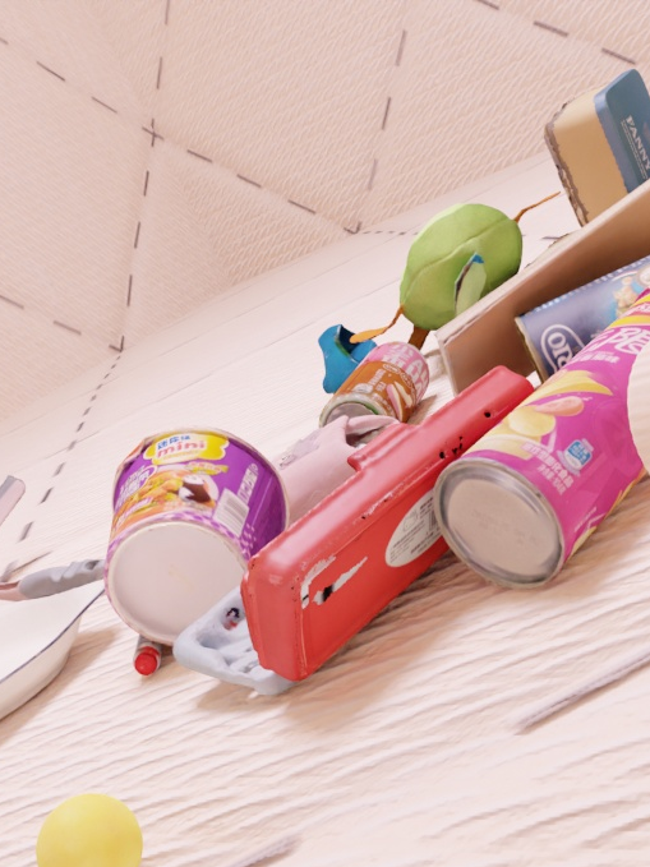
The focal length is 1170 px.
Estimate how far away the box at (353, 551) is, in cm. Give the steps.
Endpoints: (521, 376), (226, 682)
True size ≈ 21.8 cm
Size in the image = sqrt((521 - 226)^2 + (682 - 376)^2) = 425 px
Distance = focal length * true size / size in the image = 1170 * 21.8 / 425 = 60.0 cm
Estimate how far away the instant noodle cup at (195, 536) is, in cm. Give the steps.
Endpoints: (169, 431), (169, 645)
True size ≈ 12.6 cm
Size in the image = 645 - 431 = 214 px
Distance = focal length * true size / size in the image = 1170 * 12.6 / 214 = 68.9 cm
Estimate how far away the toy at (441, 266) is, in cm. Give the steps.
Endpoints: (348, 347), (516, 217)
True size ≈ 18.8 cm
Size in the image = sqrt((516 - 348)^2 + (347 - 217)^2) = 212 px
Distance = focal length * true size / size in the image = 1170 * 18.8 / 212 = 103.8 cm
